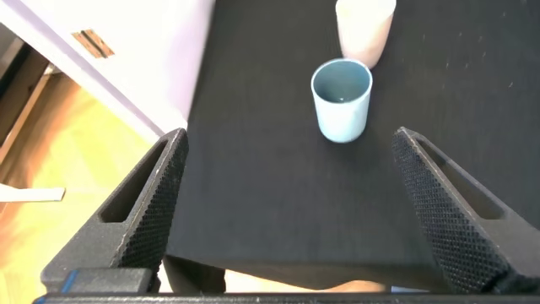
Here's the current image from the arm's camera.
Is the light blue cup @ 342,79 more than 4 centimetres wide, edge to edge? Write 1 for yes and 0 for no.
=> 1
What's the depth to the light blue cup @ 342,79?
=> 36.2 centimetres.
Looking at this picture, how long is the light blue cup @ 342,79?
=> 11.2 centimetres.
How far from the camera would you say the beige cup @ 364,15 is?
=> 38.2 centimetres.
